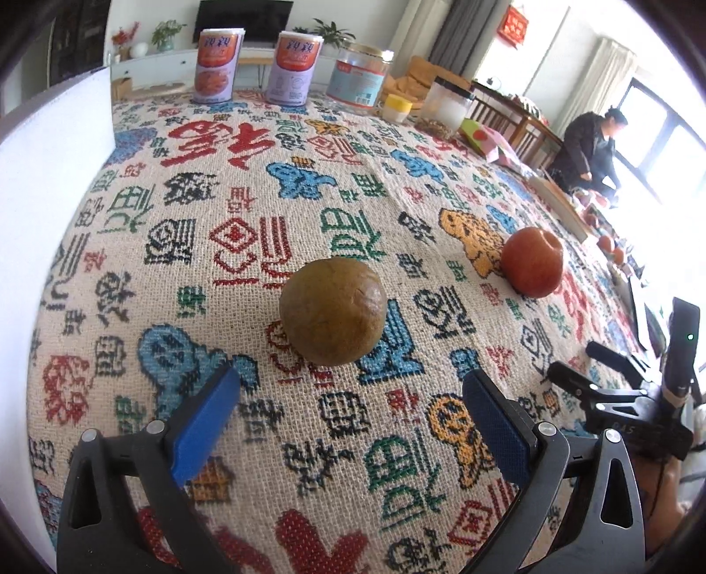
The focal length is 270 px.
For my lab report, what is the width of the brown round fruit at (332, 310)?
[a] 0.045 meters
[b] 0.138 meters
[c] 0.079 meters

a

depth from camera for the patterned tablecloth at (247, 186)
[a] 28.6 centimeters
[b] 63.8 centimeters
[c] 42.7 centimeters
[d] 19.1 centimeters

d

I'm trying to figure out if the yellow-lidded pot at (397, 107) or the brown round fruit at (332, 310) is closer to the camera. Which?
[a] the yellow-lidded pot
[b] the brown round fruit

b

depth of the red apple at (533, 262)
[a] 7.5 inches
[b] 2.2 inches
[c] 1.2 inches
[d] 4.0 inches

a

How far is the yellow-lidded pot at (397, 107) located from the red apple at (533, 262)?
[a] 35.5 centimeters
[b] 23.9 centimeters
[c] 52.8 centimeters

a

